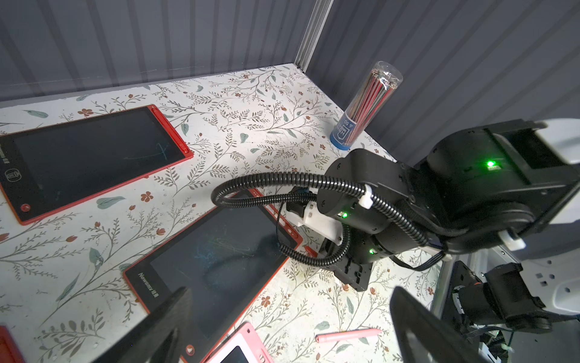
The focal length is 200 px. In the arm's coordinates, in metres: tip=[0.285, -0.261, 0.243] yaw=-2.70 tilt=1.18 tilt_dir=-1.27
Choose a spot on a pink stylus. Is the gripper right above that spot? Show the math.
Pink stylus: pixel (355, 334)
Going straight down, the gripper lands at: (232, 335)
Gap right in the picture ≈ 0.187 m
Gap up in the picture ≈ 0.005 m
Picture right, in the arm's axes = (cos(yaw), sin(yaw)) = (cos(-2.70), sin(-2.70)) = (-0.904, -0.427)
Picture up, in the arm's axes = (-sin(yaw), cos(yaw)) = (0.427, -0.904)
Move = gap right · picture right + gap up · picture up = 0.187 · (-0.904, -0.427) + 0.005 · (0.427, -0.904) = (-0.167, -0.084) m
Target = tip + move = (0.285, -0.261) + (-0.167, -0.084) = (0.118, -0.345) m
Distance to move = √((-0.167)² + (-0.084)²) = 0.187 m
Lined up (within 0.02 m)? 0.187 ≥ 0.02, so no
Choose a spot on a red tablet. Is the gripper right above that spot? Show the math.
Red tablet: pixel (65, 163)
Going straight down, the gripper lands at: (232, 335)
Gap right in the picture ≈ -0.276 m
Gap up in the picture ≈ 0.186 m
Picture right, in the arm's axes = (cos(yaw), sin(yaw)) = (cos(-2.70), sin(-2.70)) = (-0.904, -0.427)
Picture up, in the arm's axes = (-sin(yaw), cos(yaw)) = (0.427, -0.904)
Move = gap right · picture right + gap up · picture up = -0.276 · (-0.904, -0.427) + 0.186 · (0.427, -0.904) = (0.329, -0.050) m
Target = tip + move = (0.285, -0.261) + (0.329, -0.050) = (0.614, -0.311) m
Distance to move = √(0.329² + (-0.050)²) = 0.333 m
Lined up (within 0.02 m)? 0.333 ≥ 0.02, so no
